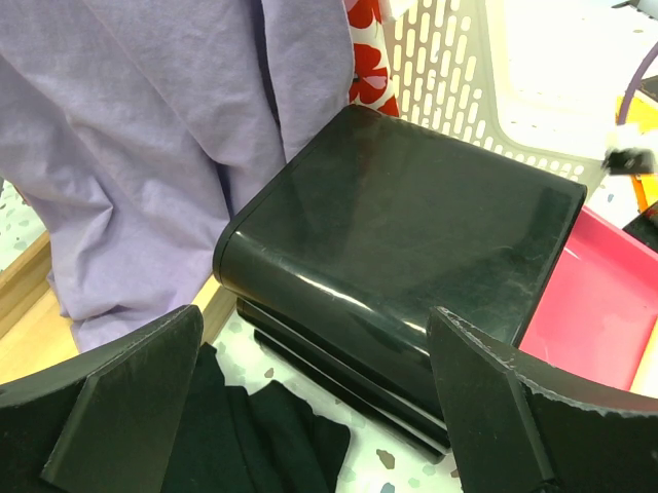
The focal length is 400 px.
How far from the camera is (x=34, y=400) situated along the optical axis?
0.067 m

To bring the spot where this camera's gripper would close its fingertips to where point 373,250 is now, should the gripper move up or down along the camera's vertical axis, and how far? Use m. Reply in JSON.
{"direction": "up", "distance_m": 0.024}

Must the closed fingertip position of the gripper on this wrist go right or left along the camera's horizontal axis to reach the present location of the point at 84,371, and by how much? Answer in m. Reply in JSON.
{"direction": "left", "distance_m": 0.046}

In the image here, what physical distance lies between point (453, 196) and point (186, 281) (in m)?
0.288

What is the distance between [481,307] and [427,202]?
0.080m

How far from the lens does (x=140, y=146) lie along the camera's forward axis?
333 mm

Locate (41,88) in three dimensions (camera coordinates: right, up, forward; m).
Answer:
(-0.222, 0.122, 0.299)

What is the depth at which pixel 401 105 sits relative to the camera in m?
0.444

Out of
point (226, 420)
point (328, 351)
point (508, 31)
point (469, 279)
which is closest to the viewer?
point (469, 279)

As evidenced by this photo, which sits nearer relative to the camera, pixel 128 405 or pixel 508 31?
pixel 128 405

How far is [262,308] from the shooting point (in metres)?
0.272

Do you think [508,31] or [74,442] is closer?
[74,442]

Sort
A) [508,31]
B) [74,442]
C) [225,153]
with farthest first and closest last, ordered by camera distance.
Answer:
1. [508,31]
2. [225,153]
3. [74,442]

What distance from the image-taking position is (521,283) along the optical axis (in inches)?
8.86

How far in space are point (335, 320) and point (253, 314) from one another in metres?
0.090

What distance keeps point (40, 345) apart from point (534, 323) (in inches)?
18.82

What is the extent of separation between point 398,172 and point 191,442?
25.3cm

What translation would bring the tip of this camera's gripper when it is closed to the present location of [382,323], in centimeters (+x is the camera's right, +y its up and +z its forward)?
(3.4, -1.6, 7.5)

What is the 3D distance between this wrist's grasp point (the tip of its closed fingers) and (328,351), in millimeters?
114

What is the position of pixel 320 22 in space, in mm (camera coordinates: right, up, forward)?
(-9, 138, 240)

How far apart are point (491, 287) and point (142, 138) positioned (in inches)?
11.41

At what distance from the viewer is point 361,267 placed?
241 millimetres

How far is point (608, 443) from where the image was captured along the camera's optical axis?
5.2 cm

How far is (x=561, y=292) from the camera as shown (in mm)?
282

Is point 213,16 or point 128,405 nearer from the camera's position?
point 128,405

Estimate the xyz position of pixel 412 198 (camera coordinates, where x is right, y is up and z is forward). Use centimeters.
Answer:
(5.2, 3.4, 26.8)

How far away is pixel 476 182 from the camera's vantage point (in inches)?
10.69
